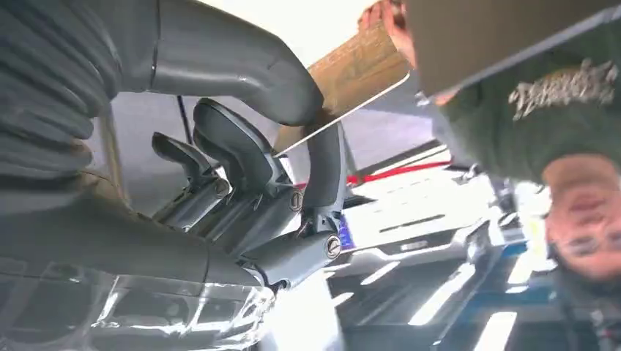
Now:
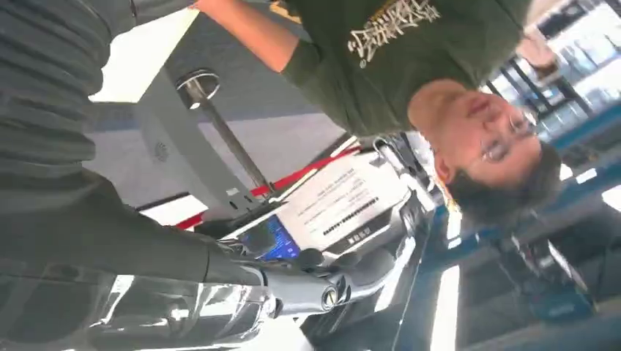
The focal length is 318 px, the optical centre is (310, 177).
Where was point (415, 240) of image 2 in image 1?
[475, 269]
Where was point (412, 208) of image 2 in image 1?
[481, 237]
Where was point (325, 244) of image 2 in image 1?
[376, 242]
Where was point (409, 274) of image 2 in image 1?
[457, 300]
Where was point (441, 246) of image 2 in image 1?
[500, 287]
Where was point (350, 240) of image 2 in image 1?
[402, 247]
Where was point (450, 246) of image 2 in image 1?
[510, 290]
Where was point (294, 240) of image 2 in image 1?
[349, 229]
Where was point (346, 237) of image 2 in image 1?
[399, 242]
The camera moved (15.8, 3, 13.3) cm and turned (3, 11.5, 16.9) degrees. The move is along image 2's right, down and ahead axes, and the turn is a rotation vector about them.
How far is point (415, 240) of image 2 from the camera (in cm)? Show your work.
Match in image 1: (475, 269)
Lens distortion: small
With the camera's turn undone = (475, 269) rotated by (-3, -11.5, -16.9) degrees = (423, 239)
Parallax in x = 423 - 415 = 8 px, too small to triangulate
Depth by eye: about 447.0 cm
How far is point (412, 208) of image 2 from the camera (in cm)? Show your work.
Match in image 1: (481, 237)
Lens distortion: small
With the camera's turn undone = (481, 237) rotated by (-3, -11.5, -16.9) degrees = (419, 209)
Parallax in x = 419 - 412 = 7 px, too small to triangulate
Depth by eye: about 490.1 cm
